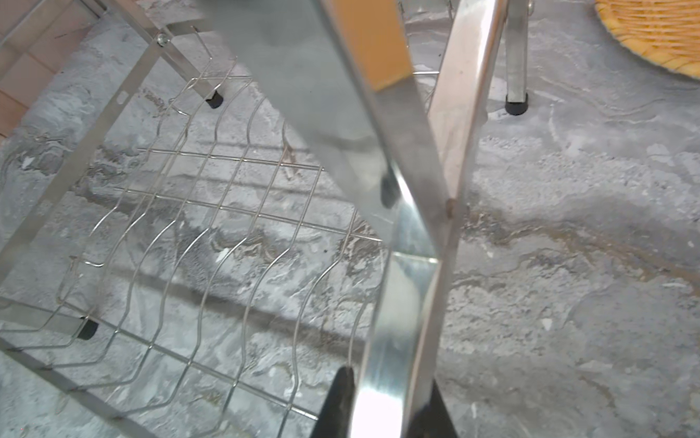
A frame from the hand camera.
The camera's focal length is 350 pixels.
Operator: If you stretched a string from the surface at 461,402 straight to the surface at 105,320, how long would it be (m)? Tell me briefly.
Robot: 0.292m
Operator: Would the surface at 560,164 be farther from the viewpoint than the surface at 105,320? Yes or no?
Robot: no
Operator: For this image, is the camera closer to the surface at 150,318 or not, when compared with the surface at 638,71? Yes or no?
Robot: no
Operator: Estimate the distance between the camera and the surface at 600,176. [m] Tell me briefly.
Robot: That's 0.205m.
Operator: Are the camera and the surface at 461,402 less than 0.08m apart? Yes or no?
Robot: no
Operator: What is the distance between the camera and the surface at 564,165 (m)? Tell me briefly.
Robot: Somewhere near 0.217m.
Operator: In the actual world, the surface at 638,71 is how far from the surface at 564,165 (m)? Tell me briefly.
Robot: ~0.088m
